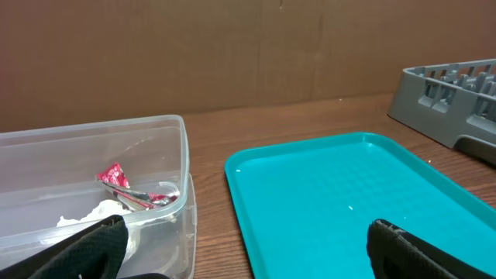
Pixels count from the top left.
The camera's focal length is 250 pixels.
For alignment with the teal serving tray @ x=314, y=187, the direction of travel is right.
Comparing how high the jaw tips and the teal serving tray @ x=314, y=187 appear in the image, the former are lower.
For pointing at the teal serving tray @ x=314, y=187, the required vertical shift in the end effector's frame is down.
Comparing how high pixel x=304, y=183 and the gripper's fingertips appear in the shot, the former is higher.
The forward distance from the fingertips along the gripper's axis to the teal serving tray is 23 cm.
